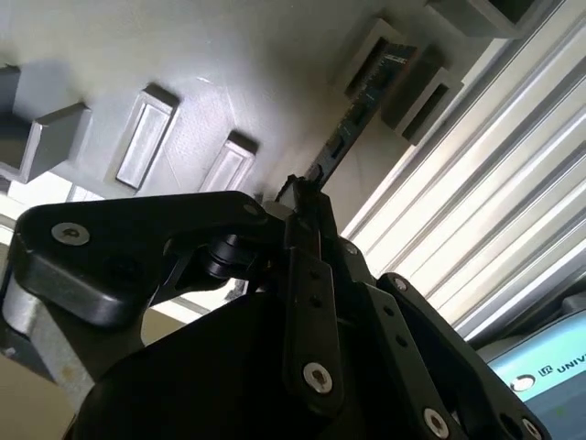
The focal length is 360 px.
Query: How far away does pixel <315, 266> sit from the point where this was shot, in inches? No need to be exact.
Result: 4
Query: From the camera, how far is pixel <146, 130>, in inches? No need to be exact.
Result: 7
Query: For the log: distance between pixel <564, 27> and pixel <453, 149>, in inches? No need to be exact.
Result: 3
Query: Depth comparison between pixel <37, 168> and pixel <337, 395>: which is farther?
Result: pixel <37, 168>
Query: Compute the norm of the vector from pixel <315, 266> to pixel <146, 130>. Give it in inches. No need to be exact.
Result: 5
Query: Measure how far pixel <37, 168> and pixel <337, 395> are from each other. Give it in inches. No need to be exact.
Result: 7
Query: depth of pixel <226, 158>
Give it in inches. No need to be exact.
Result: 8
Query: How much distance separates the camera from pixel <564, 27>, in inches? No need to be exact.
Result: 7
